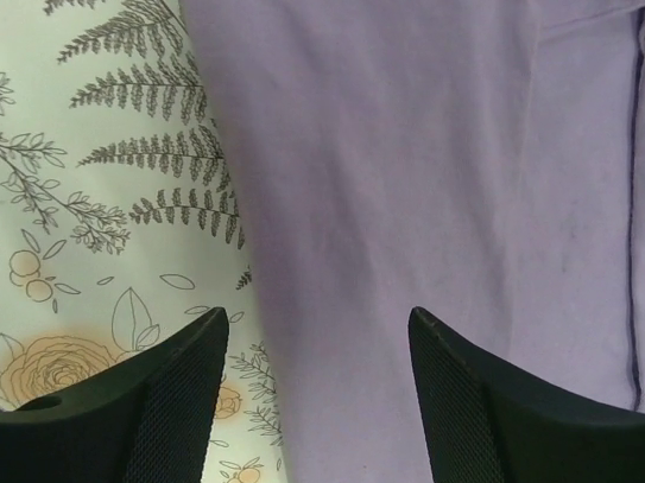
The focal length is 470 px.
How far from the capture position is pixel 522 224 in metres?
0.193

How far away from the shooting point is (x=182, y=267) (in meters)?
0.166

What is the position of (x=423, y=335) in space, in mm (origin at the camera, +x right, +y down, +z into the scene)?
(28, 26, 130)

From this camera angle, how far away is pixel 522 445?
0.214 feet

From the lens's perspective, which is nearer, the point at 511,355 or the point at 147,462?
the point at 147,462

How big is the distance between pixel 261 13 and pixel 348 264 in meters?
0.090

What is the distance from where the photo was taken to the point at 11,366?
0.163m

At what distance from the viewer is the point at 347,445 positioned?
0.693 ft

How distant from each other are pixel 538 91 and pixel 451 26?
1.74 inches

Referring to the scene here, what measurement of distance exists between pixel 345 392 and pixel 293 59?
134 millimetres

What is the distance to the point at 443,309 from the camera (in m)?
0.198

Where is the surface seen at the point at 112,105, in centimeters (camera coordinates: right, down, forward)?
(-6.5, -4.2, 14.4)

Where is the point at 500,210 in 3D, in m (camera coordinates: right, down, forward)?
(0.072, -0.012, 0.188)

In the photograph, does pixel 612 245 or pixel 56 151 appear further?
pixel 612 245

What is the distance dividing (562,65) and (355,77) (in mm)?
81

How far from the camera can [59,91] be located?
0.459ft

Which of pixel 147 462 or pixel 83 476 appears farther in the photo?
pixel 147 462

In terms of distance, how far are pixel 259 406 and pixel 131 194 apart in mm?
101

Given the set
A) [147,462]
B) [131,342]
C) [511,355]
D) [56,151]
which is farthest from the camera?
[511,355]

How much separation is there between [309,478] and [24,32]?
0.203 metres

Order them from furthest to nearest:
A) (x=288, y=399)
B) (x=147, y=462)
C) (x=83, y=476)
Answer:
(x=288, y=399), (x=147, y=462), (x=83, y=476)

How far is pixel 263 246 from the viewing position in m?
0.169

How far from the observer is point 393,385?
20.6cm
